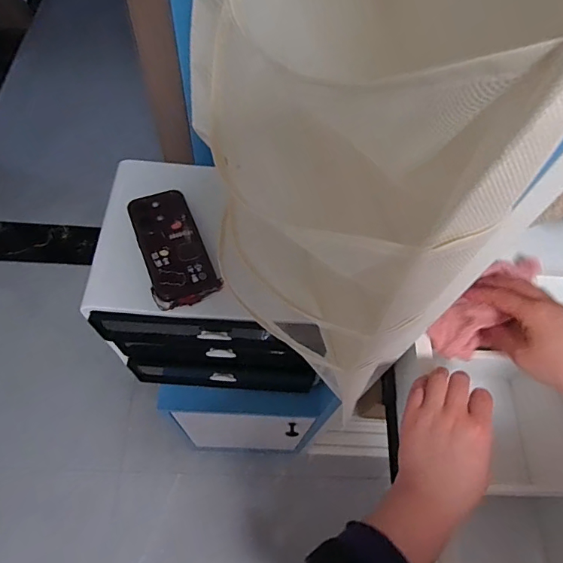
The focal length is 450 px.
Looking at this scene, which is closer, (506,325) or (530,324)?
(530,324)

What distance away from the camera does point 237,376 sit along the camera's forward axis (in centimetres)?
77.6

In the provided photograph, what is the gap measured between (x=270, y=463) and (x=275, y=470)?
0.084 feet

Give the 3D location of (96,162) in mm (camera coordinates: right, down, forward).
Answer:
(-671, -433, 1624)

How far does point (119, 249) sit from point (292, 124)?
31.9 centimetres

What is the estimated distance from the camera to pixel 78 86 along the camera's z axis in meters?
1.63

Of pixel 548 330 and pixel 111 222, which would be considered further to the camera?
pixel 111 222

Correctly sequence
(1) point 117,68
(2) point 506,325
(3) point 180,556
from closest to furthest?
(2) point 506,325 → (3) point 180,556 → (1) point 117,68

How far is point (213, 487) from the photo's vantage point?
53.53 inches

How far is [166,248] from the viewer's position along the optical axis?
590 mm

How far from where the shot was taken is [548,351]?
15.81 inches

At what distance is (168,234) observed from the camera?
601mm

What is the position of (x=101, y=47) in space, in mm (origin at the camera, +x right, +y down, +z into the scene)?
(-647, -845, 1613)

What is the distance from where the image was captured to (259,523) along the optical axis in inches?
54.17

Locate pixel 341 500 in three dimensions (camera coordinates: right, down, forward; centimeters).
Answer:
(19.2, 70.3, 143.3)

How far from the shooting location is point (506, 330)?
470 millimetres

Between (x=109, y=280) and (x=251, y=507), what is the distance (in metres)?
1.07

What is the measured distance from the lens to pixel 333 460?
4.814 feet

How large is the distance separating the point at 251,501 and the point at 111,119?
1.39 m

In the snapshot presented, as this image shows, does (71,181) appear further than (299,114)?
Yes

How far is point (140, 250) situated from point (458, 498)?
45.9cm

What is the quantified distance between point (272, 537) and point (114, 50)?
1.73 meters

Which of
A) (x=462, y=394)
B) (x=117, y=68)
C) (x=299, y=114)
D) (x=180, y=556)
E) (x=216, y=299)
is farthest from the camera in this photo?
(x=117, y=68)
